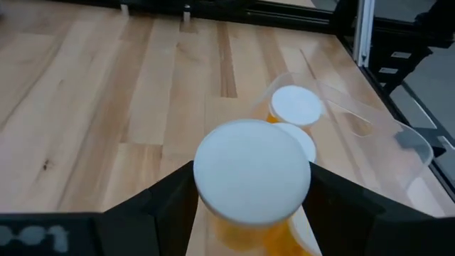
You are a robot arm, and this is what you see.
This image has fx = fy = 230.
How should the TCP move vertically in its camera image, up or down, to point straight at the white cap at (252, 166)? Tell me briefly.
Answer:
Up from the camera's view.
